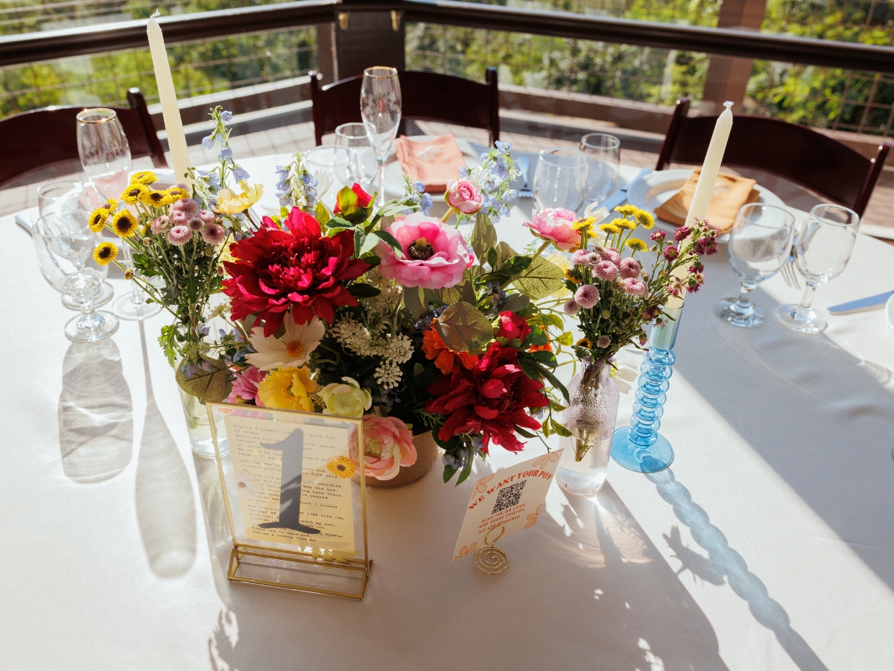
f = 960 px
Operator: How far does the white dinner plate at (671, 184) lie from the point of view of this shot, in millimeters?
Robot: Approx. 1479mm
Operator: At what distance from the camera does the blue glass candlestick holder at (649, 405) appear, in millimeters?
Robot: Approx. 1035mm
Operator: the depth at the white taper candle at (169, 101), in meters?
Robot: Approx. 1.016m
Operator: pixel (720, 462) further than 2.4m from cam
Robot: No
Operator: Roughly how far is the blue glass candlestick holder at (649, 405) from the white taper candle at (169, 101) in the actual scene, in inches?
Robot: Approx. 23.7in
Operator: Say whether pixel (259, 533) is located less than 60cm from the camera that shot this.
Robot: No
